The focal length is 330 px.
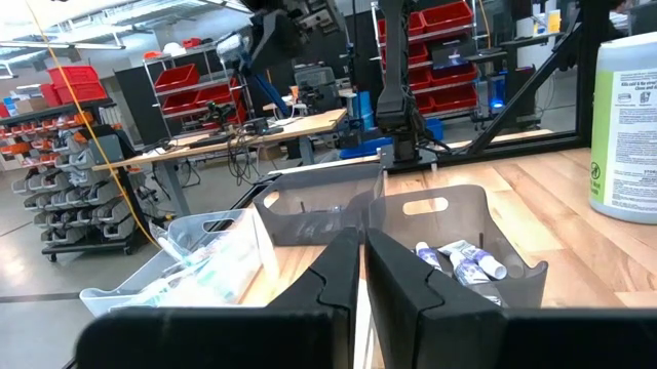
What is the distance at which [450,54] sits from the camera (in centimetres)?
368.7

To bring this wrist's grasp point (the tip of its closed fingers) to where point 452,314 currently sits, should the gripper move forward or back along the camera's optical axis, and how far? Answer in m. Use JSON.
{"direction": "back", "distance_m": 0.054}

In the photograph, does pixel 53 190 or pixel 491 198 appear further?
pixel 53 190

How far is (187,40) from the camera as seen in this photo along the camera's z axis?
4704 mm

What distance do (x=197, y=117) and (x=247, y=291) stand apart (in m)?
4.824

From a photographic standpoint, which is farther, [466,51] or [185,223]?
[466,51]

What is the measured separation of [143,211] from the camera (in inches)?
114.75

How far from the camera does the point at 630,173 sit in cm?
38.7

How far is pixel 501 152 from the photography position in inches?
27.79

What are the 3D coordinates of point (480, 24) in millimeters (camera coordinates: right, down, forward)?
(1635, -1790, 3602)

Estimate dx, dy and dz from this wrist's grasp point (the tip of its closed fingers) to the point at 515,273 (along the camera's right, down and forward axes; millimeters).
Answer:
(163, 61, 200)

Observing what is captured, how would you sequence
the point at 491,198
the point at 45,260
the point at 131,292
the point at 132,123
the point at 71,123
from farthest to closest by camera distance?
1. the point at 132,123
2. the point at 45,260
3. the point at 71,123
4. the point at 491,198
5. the point at 131,292

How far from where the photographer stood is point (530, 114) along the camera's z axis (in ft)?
12.001

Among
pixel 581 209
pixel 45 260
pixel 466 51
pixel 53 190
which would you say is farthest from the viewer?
pixel 466 51

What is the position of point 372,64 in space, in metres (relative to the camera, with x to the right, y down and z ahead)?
(0.497, -1.510, 4.047)

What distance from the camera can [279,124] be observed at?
2.353m

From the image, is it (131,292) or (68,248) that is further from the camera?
(68,248)

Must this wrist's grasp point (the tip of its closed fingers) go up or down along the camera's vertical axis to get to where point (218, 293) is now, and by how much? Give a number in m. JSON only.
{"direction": "down", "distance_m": 0.110}

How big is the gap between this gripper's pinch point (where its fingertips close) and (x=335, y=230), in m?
0.380

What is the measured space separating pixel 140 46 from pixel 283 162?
3.168m

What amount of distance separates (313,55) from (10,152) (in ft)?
10.627

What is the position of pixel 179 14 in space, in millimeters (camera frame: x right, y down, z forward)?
(-2167, -2462, 4685)

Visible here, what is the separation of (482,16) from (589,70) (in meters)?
3.556

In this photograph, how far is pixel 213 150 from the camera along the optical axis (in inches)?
84.25

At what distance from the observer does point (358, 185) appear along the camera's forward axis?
0.709 metres

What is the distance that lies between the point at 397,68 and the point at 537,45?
11.925ft

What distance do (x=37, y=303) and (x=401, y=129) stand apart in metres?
2.799
